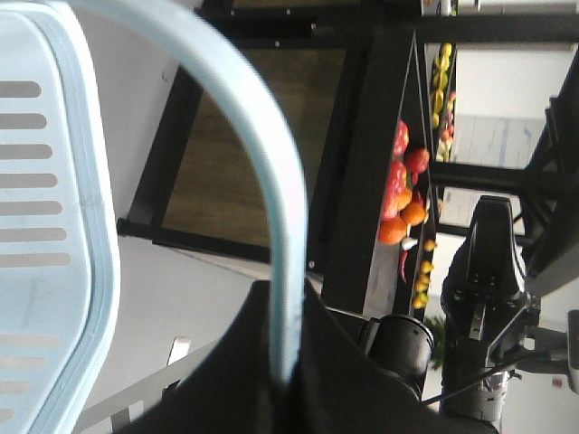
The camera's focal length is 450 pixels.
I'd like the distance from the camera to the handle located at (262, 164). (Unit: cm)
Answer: 7.7cm
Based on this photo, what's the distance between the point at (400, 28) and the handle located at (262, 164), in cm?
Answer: 127.6cm
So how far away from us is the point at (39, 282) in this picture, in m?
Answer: 0.268m
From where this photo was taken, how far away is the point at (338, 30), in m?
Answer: 1.308m
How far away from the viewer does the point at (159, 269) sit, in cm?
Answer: 160.0cm
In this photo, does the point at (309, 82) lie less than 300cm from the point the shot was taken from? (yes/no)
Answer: yes
